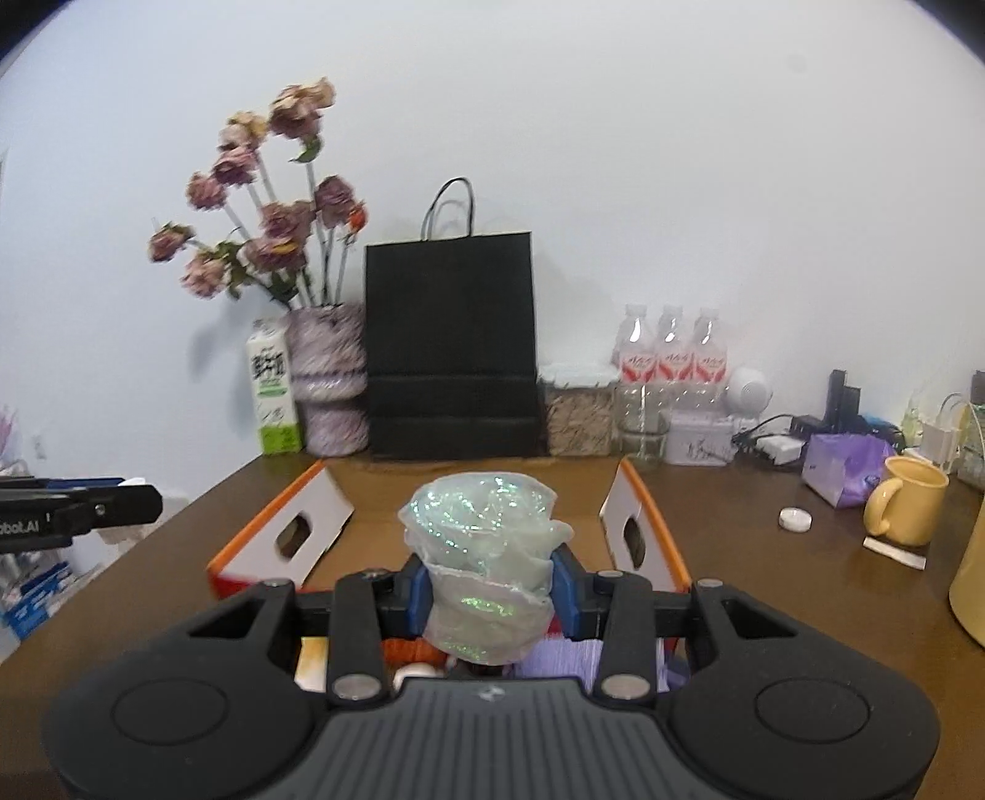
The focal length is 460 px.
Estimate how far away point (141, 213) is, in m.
0.714
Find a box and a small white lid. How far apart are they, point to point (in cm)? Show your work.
Box: pixel (275, 409), depth ≈ 71.2 cm
Small white lid: pixel (566, 376), depth ≈ 63.3 cm
Gap in the image plane ≈ 47.1 cm
Depth gap = 71.2 − 63.3 = 7.9 cm
Straight-line distance = √(gap in the image plane² + depth gap²) = √(47.1² + 7.9²) = 47.8 cm
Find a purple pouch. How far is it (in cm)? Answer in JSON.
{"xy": [843, 465], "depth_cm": 44.7}
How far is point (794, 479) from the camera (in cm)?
54.6
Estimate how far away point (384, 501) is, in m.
0.493
